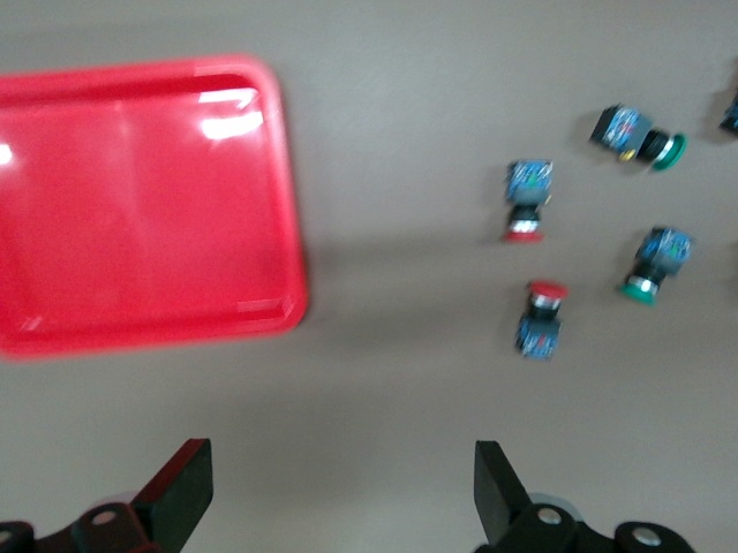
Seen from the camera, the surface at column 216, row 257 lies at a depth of forty-seven centimetres.
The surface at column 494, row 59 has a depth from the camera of forty-three centimetres.
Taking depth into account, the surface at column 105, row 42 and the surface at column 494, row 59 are thirty-seven centimetres apart.
